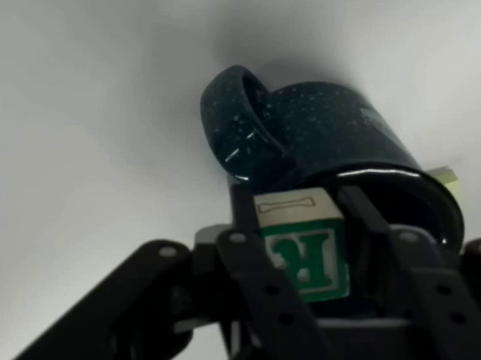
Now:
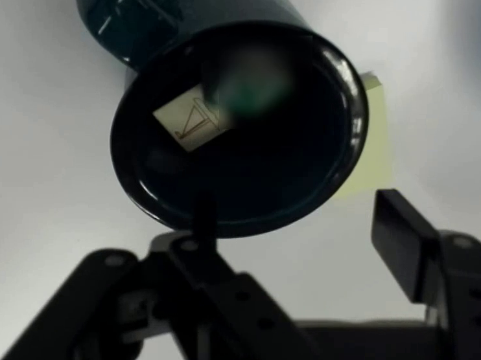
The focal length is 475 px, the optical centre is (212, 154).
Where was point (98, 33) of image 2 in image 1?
[224, 160]
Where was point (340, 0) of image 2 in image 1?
[422, 106]
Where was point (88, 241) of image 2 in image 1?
hidden
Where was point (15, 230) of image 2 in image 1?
hidden
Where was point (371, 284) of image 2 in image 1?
hidden
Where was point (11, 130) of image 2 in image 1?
[115, 209]
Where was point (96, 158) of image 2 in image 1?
[186, 235]
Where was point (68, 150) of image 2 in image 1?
[162, 227]
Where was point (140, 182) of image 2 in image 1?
hidden
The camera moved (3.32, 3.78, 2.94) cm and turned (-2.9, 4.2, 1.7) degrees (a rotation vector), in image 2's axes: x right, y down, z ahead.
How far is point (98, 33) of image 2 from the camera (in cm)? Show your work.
Same point in image 1: (224, 160)
Lens distortion: small
Corrected for the turn = (224, 160) rotated by (2.9, -4.2, -1.7) degrees = (189, 136)
Parallax in y = 136 − 33 = 103 px
Pixels from centre = 136 − 154 = -18 px
Depth = (focal length × move down − pixels from centre × move ahead) ÷ parallax = (475 × 3.78 − (-18) × 2.94) ÷ 103 = (1795.5 − (-52.92)) ÷ 103 = 1848.42 ÷ 103 = 17.9 cm
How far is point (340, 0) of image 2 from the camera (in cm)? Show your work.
Same point in image 1: (422, 106)
Lens distortion: small
Corrected for the turn = (422, 106) rotated by (2.9, -4.2, -1.7) degrees = (381, 78)
Parallax in y = 78 − 0 = 78 px
Pixels from centre = 78 − 154 = -76 px
Depth = (focal length × move down − pixels from centre × move ahead) ÷ parallax = (475 × 3.78 − (-76) × 2.94) ÷ 78 = (1795.5 − (-223.44)) ÷ 78 = 2018.94 ÷ 78 = 25.9 cm
